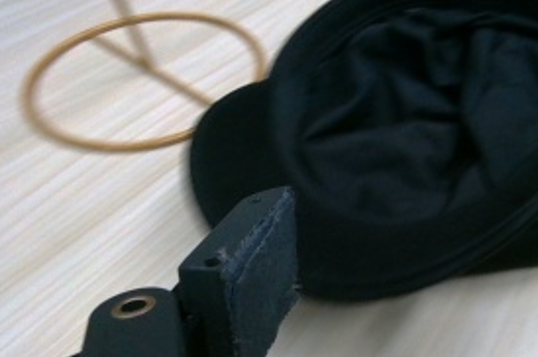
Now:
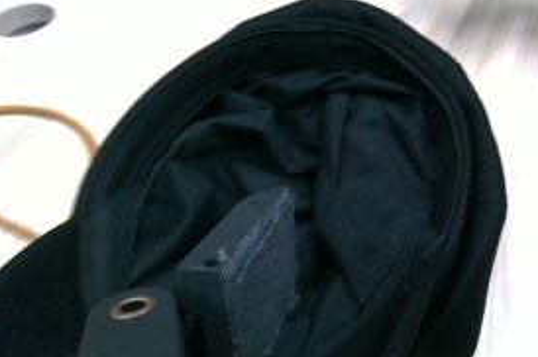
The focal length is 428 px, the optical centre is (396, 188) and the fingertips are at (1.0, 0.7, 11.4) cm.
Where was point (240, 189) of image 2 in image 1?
[392, 90]
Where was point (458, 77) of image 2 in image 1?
out of view
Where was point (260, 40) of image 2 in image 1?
out of view
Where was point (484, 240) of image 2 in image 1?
out of view
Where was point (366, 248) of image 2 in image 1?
[505, 141]
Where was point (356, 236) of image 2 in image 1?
[497, 132]
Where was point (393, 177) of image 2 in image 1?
[531, 94]
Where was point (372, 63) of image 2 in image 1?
[515, 8]
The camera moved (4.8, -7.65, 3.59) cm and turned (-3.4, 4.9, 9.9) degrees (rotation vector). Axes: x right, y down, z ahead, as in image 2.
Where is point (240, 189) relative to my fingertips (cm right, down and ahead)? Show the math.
Same point in image 1: (392, 90)
Lens distortion: small
Without the rotation = (392, 90) rotated by (3.4, -4.9, -9.9) degrees = (336, 68)
Shift in y = 68 - 189 = -121 px
Pixels from centre = 68 - 188 = -120 px
Depth = (focal length * move down - pixels from centre * move ahead) / shift = (428 * (-7.65) - (-120) * 3.59) / (-121) = (-3274.2 - (-430.8)) / (-121) = -2843.4 / (-121) = 23.5 cm
Right of the camera = (x - centre x) * depth / focal length = (240 - 396) * 23.5 / 428 = -8.6 cm
Down from the camera = (y - centre y) * depth / focal length = (189 - 188) * 23.5 / 428 = 0.1 cm
Offset = (right, down, depth) - fingertips = (-8.6, 0.1, 23.5) - (1.0, 0.7, 11.4) = (-9.6, -0.6, 12.1) cm
Between the fingers? no
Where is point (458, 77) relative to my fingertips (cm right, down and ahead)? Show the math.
Same point in image 1: out of view, so can't triangulate
Depth: about 23.1 cm
Right of the camera = (x - centre x) * depth / focal length = (458 - 396) * 23.1 / 428 = 3.3 cm
Down from the camera = (y - centre y) * depth / focal length = (77 - 188) * 23.1 / 428 = -6.0 cm
Offset = (right, down, depth) - fingertips = (3.3, -6.0, 23.1) - (1.0, 0.7, 11.4) = (2.3, -6.7, 11.7) cm
Between the fingers? no
